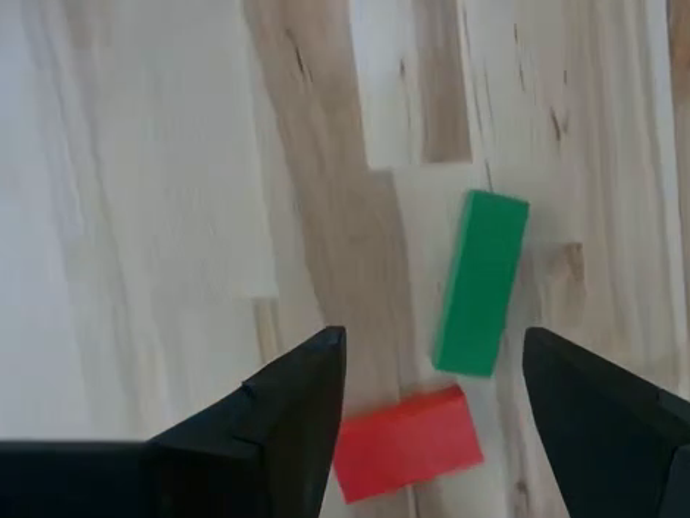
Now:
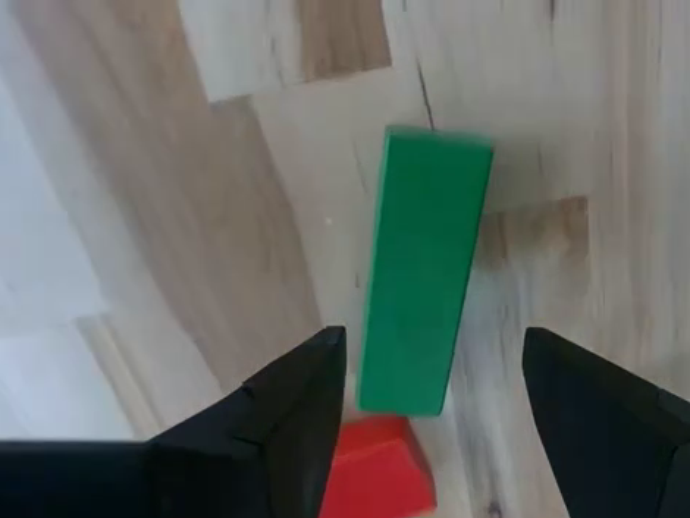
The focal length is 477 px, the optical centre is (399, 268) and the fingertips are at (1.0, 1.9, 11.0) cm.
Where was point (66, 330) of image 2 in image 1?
[243, 304]
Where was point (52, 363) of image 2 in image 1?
[225, 328]
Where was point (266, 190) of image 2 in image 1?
[392, 226]
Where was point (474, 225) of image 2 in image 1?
[517, 253]
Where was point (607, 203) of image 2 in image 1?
[593, 248]
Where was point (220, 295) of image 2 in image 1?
[349, 288]
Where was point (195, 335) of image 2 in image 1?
[326, 313]
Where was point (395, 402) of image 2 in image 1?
[462, 364]
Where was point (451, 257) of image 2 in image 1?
[502, 273]
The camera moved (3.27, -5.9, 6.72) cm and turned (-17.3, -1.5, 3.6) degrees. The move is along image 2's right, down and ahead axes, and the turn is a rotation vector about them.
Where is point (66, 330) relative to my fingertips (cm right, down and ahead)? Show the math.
Match in image 1: (243, 304)
Lens distortion: small
Without the rotation = (243, 304) rotated by (17.3, 1.5, -3.6) degrees = (252, 168)
Parallax in x = 252 - 66 = 186 px
Pixels from centre = 252 - 399 = -147 px
Depth = (focal length * move right - pixels from centre * move ahead) / parallax = (477 * 3.27 - (-147) * 6.72) / 186 = (1559.79 - (-987.84)) / 186 = 2547.63 / 186 = 13.7 cm
Right of the camera = (x - centre x) * depth / focal length = (66 - 399) * 13.7 / 477 = -9.6 cm
Down from the camera = (y - centre y) * depth / focal length = (330 - 268) * 13.7 / 477 = 1.8 cm
Offset = (right, down, depth) - fingertips = (-9.6, 1.8, 13.7) - (1.0, 1.9, 11.0) = (-10.6, -0.1, 2.7) cm
Is that point where the fingertips would close? no
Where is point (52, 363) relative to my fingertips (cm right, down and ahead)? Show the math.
Match in image 1: (225, 328)
Lens distortion: small
Without the rotation = (225, 328) rotated by (17.3, 1.5, -3.6) degrees = (238, 193)
Parallax in x = 238 - 52 = 186 px
Pixels from centre = 238 - 399 = -161 px
Depth = (focal length * move right - pixels from centre * move ahead) / parallax = (477 * 3.27 - (-161) * 6.72) / 186 = (1559.79 - (-1081.92)) / 186 = 2641.71 / 186 = 14.2 cm
Right of the camera: about -10.5 cm
Down from the camera: about 2.9 cm
Offset = (right, down, depth) - fingertips = (-10.5, 2.9, 14.2) - (1.0, 1.9, 11.0) = (-11.5, 1.0, 3.2) cm
Is that point where the fingertips would close? no
